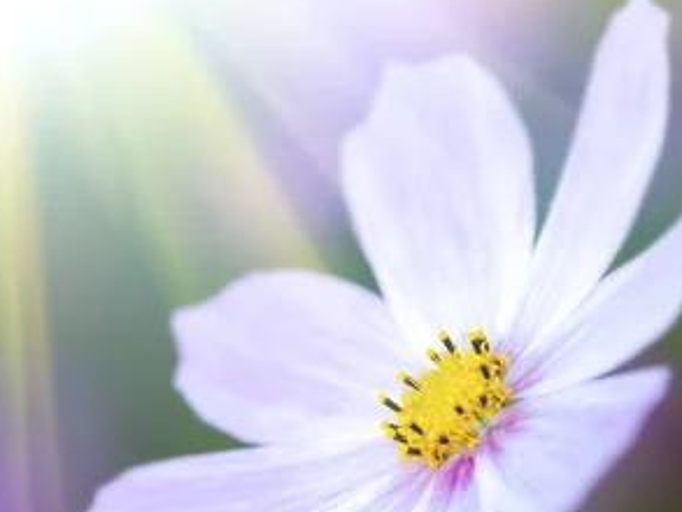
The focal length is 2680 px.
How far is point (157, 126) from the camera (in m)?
0.432
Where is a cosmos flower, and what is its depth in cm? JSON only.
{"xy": [431, 368], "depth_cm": 24.3}
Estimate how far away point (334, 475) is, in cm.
23.2
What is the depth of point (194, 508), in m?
0.223
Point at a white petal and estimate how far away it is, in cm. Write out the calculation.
Pixel: (604, 161)
Edge pixels: (550, 326), (655, 5)
Apparent size = sqrt((655 - 550)^2 + (326 - 5)^2) = 338 px
Physical size ≈ 2.8 cm
Distance from the camera = focal length * physical size / apparent size = 2680 * 2.8 / 338 = 22.2 cm
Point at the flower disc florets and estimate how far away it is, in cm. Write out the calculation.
Pixel: (448, 401)
Edge pixels: (401, 459), (492, 350)
Apparent size = sqrt((492 - 401)^2 + (459 - 350)^2) = 142 px
Physical size ≈ 1.3 cm
Distance from the camera = focal length * physical size / apparent size = 2680 * 1.3 / 142 = 24.5 cm
